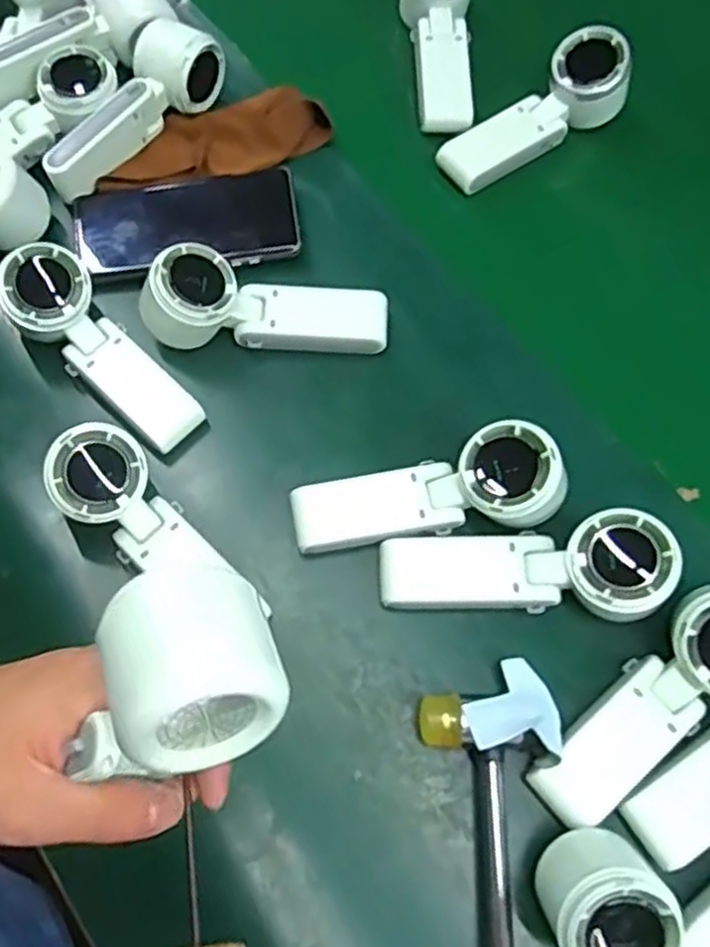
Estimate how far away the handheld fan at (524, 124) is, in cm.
60.1
